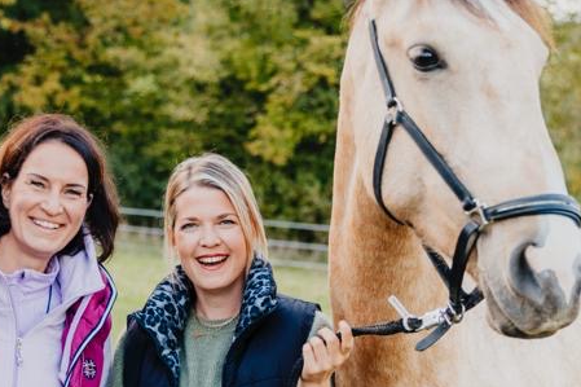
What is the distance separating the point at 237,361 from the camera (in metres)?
2.09

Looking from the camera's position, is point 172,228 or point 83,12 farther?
point 83,12

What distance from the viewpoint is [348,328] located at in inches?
75.8

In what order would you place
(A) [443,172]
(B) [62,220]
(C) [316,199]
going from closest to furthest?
(A) [443,172]
(B) [62,220]
(C) [316,199]

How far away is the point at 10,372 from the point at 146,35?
20.5m

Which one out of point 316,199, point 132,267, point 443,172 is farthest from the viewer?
point 316,199

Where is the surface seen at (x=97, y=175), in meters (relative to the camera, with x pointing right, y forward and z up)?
(-0.50, 2.31, 0.05)

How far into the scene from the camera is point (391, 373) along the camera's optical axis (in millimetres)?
2169

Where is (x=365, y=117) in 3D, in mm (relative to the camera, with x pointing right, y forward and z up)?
(162, 2017, 165)

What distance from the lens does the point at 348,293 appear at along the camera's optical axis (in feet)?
7.30

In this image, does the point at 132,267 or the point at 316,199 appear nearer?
the point at 132,267

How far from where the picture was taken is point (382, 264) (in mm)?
2133

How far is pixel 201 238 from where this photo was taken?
215 centimetres

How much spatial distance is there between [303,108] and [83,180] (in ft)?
63.9

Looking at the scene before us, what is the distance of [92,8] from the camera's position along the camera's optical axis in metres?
20.8

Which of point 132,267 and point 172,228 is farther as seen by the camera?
point 132,267

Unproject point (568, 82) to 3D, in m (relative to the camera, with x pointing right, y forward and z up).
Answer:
(5.80, 19.78, 2.29)

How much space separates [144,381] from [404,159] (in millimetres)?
798

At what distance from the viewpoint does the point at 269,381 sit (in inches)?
81.2

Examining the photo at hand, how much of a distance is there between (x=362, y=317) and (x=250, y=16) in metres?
20.3

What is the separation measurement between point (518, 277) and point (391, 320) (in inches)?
20.8

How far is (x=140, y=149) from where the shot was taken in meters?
23.0

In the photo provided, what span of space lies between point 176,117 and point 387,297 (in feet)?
65.5
